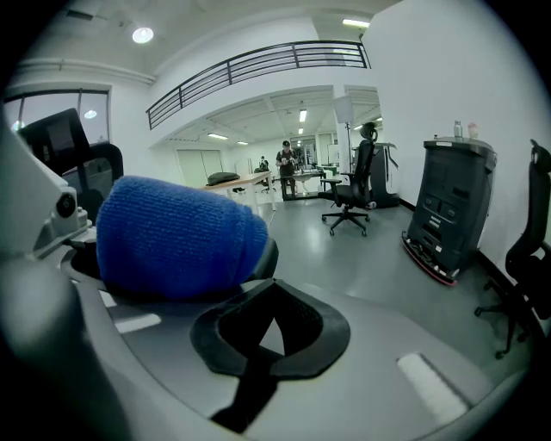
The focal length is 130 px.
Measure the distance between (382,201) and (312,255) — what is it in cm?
163.4

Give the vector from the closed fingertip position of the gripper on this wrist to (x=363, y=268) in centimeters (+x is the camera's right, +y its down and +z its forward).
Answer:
(76.9, 40.8, 84.4)

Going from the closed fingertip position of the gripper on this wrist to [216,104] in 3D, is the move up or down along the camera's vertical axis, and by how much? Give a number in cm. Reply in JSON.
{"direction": "up", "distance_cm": 256.9}

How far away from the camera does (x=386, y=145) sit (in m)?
1.487

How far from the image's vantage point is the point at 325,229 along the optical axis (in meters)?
1.617

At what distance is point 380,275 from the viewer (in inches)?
32.94

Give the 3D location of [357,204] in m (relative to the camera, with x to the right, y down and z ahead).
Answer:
(0.887, -0.112, 1.264)

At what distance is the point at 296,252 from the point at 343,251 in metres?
0.476

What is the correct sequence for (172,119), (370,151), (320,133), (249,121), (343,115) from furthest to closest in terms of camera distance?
(320,133), (249,121), (172,119), (343,115), (370,151)

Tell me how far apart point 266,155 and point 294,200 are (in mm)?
3104

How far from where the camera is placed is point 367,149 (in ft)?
3.481

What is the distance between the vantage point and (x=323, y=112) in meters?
3.543

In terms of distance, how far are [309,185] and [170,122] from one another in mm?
4236

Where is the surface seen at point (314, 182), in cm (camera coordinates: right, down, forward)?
(99.2, -83.1, 316.1)

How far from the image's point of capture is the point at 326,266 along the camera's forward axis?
1.070 m

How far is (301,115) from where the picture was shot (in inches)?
135.23

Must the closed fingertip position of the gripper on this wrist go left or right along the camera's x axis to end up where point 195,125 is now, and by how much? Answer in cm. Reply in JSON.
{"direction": "left", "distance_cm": 221.4}

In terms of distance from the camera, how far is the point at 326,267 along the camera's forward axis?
106.5 centimetres

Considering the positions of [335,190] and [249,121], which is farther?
[249,121]

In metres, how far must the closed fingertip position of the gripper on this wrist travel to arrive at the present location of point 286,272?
1.101

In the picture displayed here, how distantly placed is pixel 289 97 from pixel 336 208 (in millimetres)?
2733

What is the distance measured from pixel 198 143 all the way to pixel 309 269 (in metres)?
6.173

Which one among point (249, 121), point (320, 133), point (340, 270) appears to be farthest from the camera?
point (320, 133)

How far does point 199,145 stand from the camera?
4.729 metres

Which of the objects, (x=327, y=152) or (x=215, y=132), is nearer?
(x=215, y=132)

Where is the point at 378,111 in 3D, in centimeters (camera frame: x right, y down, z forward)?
(350.8, -352.9, 300.9)

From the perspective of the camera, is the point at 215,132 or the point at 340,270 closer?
the point at 340,270
